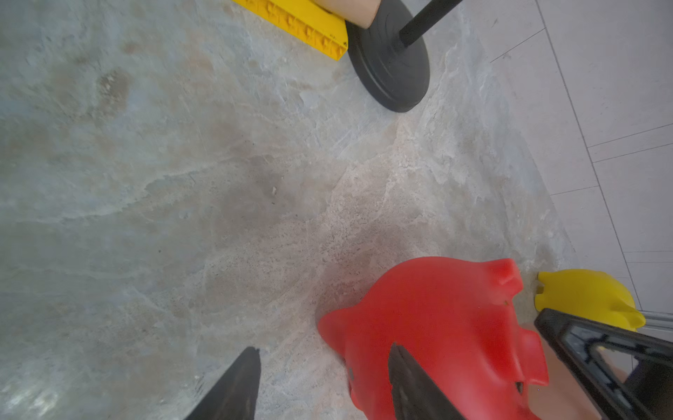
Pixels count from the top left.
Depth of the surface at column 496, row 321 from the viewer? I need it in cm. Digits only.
11.1
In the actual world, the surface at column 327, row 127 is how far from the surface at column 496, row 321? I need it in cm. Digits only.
16.0
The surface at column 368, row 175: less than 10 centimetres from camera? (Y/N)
N
